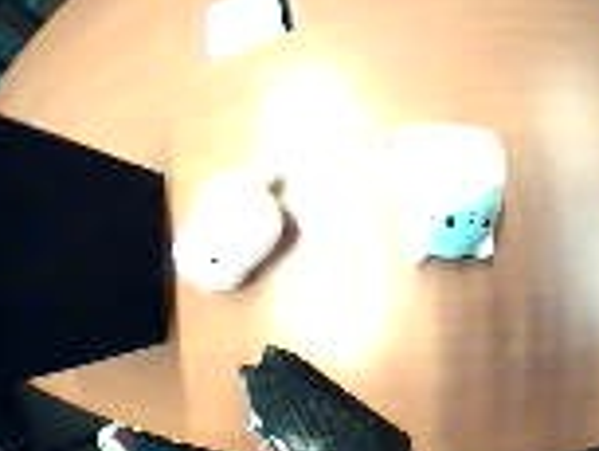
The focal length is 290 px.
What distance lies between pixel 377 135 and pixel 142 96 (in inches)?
17.34

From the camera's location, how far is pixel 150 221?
406mm

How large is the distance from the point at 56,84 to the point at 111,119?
41.1 cm

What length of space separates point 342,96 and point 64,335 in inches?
17.38

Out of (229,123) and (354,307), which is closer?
(354,307)

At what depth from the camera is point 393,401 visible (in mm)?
301

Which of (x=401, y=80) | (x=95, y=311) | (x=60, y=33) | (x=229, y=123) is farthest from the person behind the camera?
(x=60, y=33)

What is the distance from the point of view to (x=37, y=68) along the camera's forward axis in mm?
761

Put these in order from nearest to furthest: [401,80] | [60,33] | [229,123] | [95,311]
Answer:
1. [95,311]
2. [401,80]
3. [229,123]
4. [60,33]

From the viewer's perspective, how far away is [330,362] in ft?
1.082

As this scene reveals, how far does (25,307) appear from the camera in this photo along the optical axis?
209mm

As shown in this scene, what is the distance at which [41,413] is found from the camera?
5.462 ft

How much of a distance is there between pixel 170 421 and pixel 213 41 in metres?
0.650

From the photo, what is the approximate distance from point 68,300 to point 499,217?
0.489 meters

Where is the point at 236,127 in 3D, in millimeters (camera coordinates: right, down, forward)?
(-88, -144, 416)

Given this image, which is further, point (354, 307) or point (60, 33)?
point (60, 33)

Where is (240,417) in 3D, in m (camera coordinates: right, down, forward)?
(-0.078, 0.267, 0.352)

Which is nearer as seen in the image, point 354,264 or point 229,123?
point 354,264

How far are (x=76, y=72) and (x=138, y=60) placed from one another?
11.55 inches

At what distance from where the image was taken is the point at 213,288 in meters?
0.324

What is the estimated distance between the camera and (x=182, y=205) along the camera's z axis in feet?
1.402

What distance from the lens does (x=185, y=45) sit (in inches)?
19.10

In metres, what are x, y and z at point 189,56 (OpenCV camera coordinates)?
(-0.187, -0.309, 0.475)
